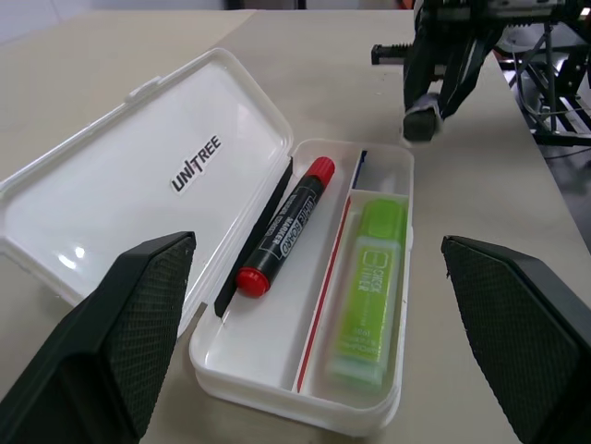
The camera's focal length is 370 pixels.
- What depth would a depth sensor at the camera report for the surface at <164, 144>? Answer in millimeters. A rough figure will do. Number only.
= 200
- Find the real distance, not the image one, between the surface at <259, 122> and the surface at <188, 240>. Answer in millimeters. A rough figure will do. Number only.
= 191
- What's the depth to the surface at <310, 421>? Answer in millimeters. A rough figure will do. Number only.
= 147
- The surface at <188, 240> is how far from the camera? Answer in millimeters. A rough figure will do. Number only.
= 100
